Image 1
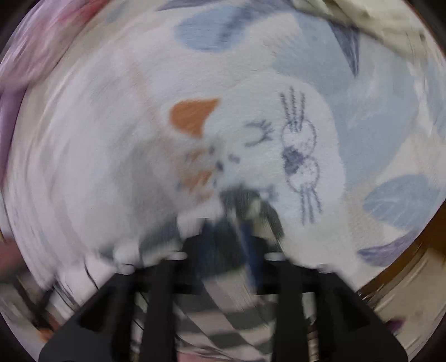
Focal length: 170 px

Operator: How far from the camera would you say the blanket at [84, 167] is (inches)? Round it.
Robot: 5
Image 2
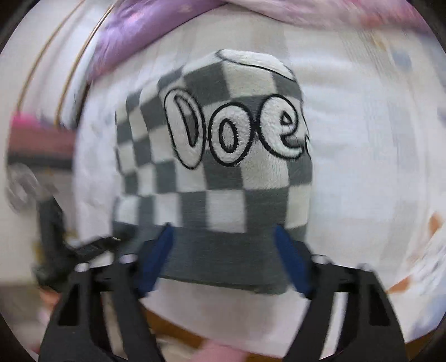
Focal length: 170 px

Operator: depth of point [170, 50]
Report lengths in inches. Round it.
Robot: 15
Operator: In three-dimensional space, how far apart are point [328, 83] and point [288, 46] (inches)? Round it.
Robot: 4
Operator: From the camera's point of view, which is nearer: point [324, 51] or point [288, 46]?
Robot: point [324, 51]
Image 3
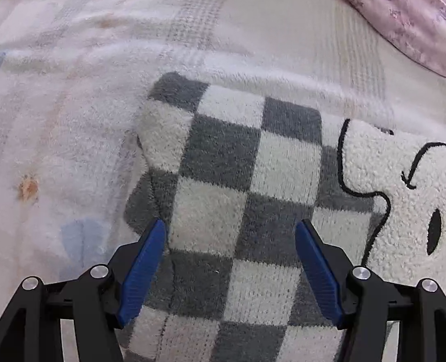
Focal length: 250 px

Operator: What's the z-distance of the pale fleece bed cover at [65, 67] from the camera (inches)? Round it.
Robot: 9
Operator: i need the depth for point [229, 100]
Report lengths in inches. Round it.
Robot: 8
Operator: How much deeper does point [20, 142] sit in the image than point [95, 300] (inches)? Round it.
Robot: 6
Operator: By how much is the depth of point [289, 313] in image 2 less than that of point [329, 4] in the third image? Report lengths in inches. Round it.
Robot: 3
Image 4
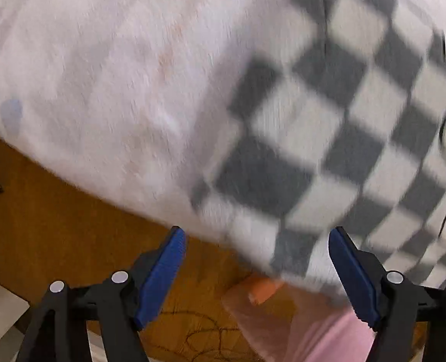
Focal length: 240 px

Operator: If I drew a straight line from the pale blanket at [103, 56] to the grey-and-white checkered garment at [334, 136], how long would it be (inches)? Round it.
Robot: 9
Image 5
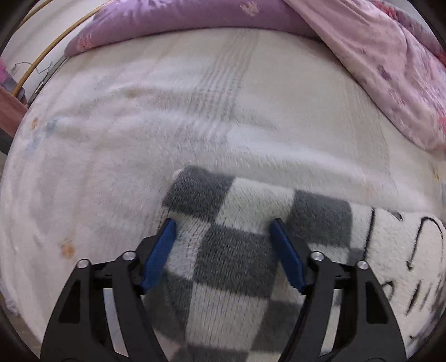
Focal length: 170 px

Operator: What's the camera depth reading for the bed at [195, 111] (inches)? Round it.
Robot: 7
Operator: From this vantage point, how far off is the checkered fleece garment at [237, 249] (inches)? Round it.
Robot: 5
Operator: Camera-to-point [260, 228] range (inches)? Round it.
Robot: 5
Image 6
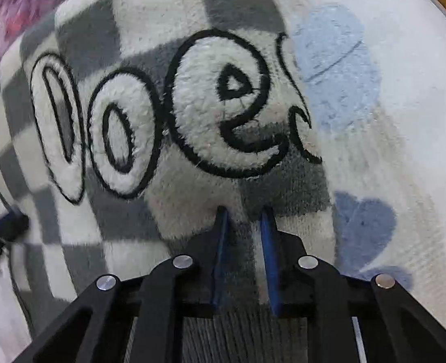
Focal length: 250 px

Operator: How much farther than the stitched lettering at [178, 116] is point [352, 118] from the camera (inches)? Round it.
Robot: 1
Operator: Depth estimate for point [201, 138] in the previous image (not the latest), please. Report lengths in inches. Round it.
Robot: 6
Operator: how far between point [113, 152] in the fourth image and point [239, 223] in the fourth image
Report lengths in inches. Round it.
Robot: 5
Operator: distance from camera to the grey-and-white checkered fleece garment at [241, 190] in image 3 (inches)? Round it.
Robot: 7
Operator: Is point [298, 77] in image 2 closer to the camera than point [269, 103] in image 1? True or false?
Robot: False.
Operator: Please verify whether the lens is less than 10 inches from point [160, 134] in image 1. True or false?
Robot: True.
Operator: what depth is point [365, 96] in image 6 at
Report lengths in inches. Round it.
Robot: 6
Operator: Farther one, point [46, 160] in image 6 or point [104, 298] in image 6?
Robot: point [46, 160] in image 6
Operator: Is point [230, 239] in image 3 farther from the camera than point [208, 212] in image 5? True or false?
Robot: True.
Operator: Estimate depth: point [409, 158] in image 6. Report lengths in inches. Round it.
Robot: 5
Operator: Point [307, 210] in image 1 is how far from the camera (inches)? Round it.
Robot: 6
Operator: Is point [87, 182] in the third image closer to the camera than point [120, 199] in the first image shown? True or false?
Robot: False.
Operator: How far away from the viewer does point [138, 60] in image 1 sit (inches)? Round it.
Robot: 5
